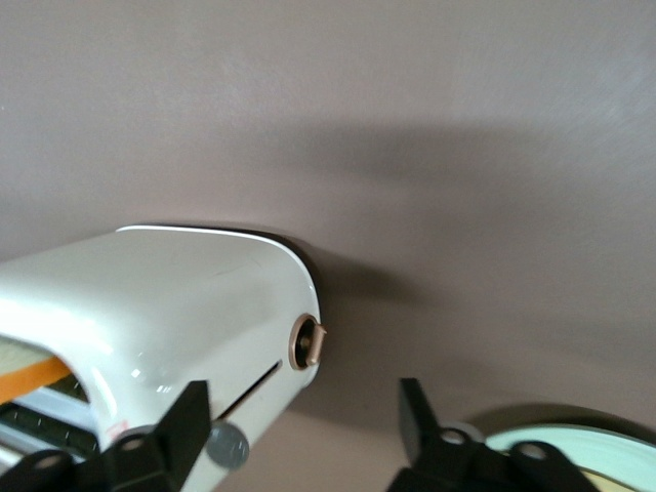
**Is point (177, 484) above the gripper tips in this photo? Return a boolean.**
False.

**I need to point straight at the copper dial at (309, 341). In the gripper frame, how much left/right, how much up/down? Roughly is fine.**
You'd move 0.01 m left and 0.03 m down.

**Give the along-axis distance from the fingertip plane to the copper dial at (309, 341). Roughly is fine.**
0.12 m or so.

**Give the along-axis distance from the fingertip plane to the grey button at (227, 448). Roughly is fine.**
0.02 m or so.

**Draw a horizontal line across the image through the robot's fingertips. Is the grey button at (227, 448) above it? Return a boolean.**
False.

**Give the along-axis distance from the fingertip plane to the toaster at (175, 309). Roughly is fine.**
0.05 m or so.

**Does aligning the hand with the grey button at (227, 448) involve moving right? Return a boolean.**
false

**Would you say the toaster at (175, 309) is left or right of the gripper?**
The answer is left.

